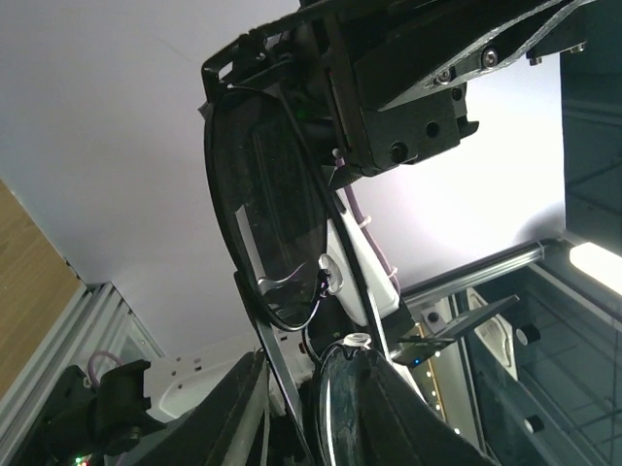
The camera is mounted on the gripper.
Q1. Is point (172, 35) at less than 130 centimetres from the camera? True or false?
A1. true

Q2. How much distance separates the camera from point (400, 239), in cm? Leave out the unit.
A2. 79.2

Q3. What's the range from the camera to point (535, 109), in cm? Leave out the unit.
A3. 72.5

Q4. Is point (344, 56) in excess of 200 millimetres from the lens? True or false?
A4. false

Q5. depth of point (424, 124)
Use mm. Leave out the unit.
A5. 151

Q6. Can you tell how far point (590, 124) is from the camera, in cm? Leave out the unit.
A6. 272.8

